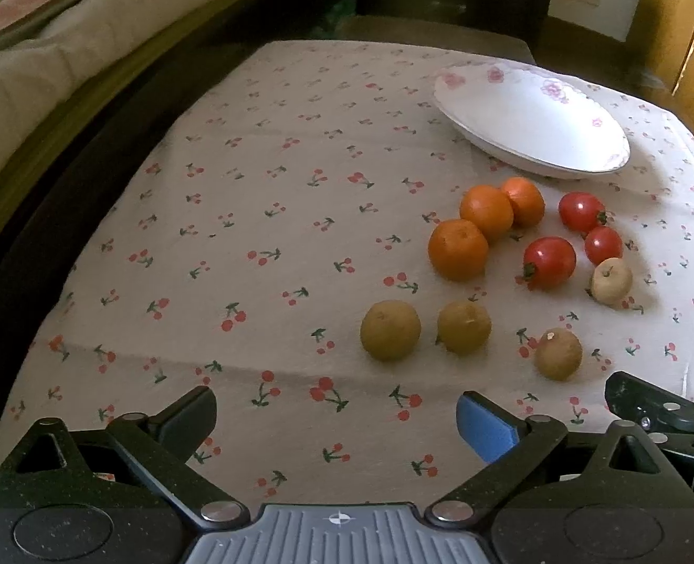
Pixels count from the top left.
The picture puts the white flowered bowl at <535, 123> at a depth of 312 mm.
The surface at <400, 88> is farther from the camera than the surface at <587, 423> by 186 mm.
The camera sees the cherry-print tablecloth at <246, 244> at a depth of 231 mm.
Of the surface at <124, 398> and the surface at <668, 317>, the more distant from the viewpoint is the surface at <668, 317>.
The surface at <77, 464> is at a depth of 61 mm.
